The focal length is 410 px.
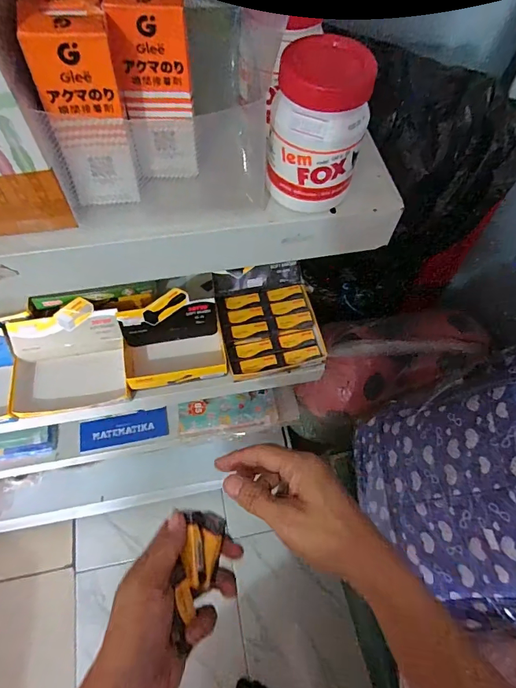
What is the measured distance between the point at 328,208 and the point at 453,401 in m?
0.349

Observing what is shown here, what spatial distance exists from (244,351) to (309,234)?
0.899 feet

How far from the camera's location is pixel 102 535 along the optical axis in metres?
1.090

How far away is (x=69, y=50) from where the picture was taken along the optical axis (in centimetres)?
19.2

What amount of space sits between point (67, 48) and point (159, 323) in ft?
1.125

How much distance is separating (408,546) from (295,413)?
307 mm

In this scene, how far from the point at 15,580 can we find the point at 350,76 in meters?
1.315

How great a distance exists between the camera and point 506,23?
601mm

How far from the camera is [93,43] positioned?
0.192 metres

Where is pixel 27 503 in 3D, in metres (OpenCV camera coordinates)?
(-0.529, 0.366, 0.932)

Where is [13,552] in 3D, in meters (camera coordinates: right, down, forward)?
(-0.663, 0.566, 1.102)

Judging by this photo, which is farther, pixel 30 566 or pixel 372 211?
pixel 30 566

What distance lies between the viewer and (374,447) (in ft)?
2.052

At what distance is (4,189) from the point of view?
232 millimetres

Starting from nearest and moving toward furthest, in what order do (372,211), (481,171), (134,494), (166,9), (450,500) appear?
(166,9) < (372,211) < (450,500) < (481,171) < (134,494)

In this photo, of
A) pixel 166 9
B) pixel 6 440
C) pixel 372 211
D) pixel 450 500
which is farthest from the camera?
pixel 6 440

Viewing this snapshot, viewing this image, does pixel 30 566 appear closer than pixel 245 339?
No

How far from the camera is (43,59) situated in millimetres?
193

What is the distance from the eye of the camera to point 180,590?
1.112ft

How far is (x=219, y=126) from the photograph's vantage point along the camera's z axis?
28.0 centimetres

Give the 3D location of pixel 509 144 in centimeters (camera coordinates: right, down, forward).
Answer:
(34.2, -27.2, 55.3)

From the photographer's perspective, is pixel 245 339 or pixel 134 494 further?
pixel 134 494

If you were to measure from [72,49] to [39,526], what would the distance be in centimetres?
124.6
